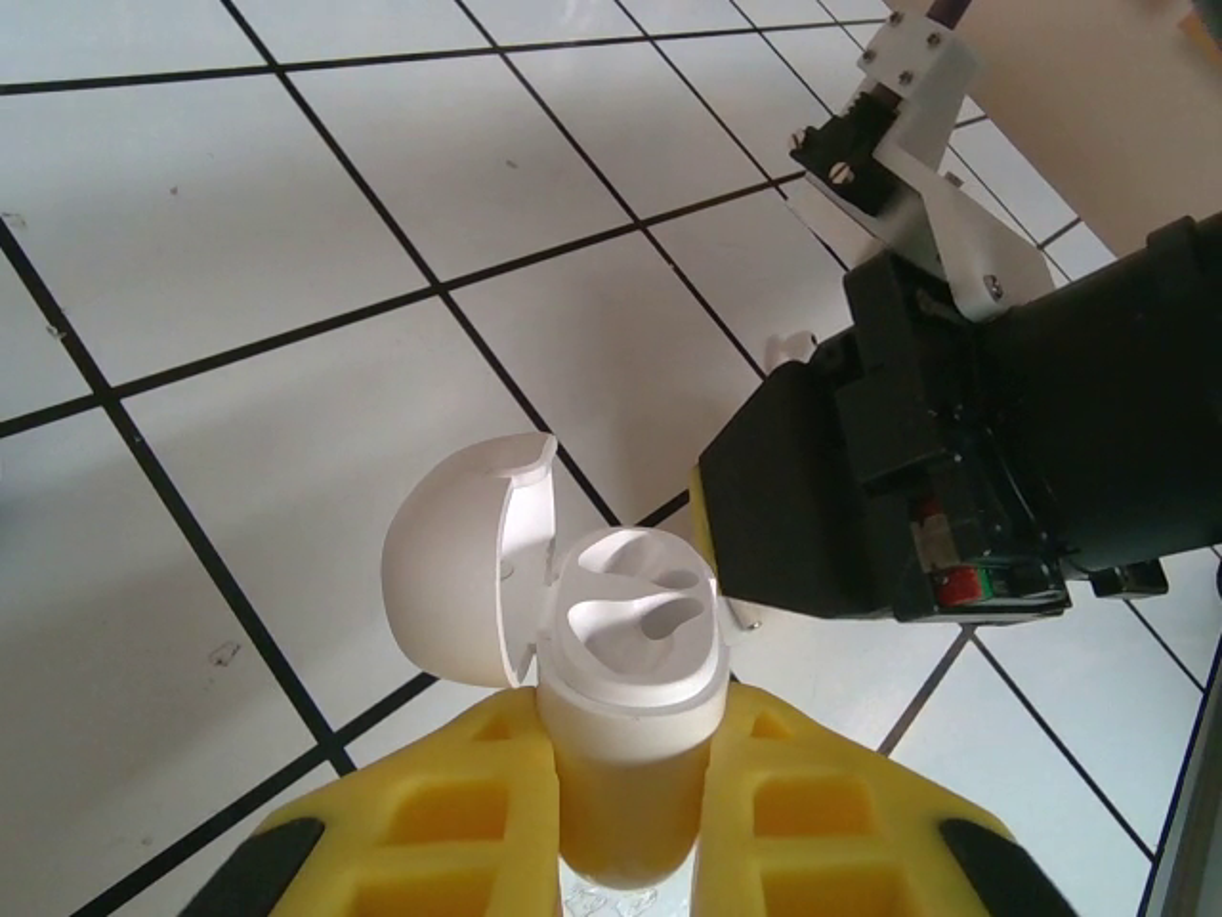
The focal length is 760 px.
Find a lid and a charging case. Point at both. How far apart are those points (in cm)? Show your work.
Lid: pixel (453, 558), depth ≈ 7.2 cm
Charging case: pixel (631, 669), depth ≈ 7.8 cm
Offset across the image ≈ 2.1 cm
Depth offset = 7.8 - 7.2 = 0.6 cm
Straight-line distance = sqrt(offset across the image^2 + depth offset^2) = sqrt(2.1^2 + 0.6^2) = 2.2 cm
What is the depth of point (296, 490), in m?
0.191
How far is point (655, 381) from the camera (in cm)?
26.6
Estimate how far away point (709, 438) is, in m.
0.264
